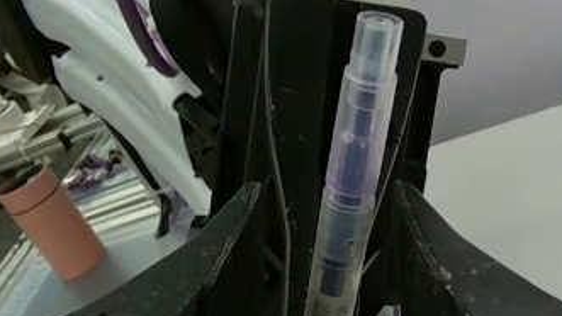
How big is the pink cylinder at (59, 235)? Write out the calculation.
Real size ~ 13.2 cm
Endpoints: (25, 184), (85, 273)
Apparent size = sqrt((85 - 25)**2 + (273 - 184)**2) = 107 px
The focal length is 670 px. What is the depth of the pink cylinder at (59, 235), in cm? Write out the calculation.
Depth = focal length * real size / apparent size = 670 * 13.2 / 107 = 82.7 cm
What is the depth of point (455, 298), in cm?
8.4
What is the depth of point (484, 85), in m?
0.76
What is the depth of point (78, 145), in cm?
126.4
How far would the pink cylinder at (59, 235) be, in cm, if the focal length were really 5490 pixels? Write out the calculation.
Depth = focal length * real size / apparent size = 5490 * 13.2 / 107 = 677.3 cm
